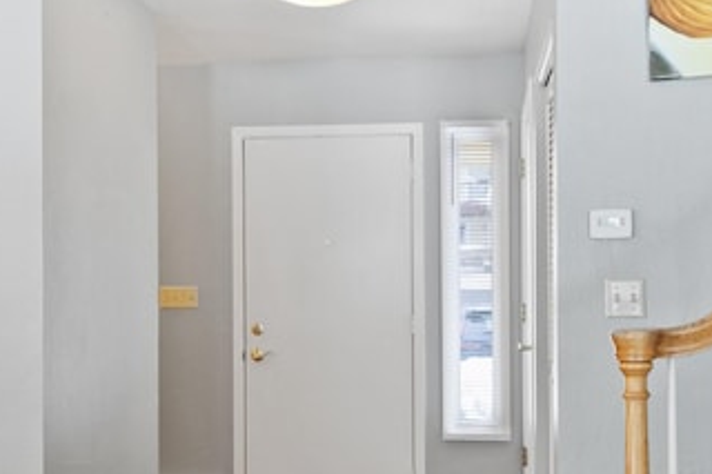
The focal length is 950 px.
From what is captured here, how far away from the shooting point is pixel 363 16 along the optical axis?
4.34 m

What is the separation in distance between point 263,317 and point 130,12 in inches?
69.7

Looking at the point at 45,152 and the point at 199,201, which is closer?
the point at 45,152

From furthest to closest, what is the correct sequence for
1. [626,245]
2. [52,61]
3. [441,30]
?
[441,30] > [52,61] > [626,245]

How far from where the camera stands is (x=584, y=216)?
2.74m

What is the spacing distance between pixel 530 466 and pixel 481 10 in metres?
2.01

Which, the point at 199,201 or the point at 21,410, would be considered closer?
the point at 21,410

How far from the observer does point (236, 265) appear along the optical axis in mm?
5089

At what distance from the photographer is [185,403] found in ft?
16.8

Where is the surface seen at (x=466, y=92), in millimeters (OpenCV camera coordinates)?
(580, -754, 5042)

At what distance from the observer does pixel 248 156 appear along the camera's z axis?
16.8 feet

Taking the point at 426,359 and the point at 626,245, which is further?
the point at 426,359

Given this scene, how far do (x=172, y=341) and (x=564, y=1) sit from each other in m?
3.12

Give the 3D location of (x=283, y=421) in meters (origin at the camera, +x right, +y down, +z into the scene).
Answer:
(-0.38, 0.98, 4.98)

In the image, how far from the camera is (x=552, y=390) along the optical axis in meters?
3.10

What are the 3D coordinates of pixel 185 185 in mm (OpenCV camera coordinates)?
(-925, -273, 5216)

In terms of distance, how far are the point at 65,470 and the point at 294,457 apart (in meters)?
1.92

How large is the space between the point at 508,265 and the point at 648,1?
2.33 metres

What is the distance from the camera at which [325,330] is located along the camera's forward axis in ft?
16.4

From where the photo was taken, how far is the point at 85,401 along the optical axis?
338cm

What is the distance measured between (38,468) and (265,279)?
2155 millimetres

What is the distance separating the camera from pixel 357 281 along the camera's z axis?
499cm

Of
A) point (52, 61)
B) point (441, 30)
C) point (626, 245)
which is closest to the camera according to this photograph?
point (626, 245)
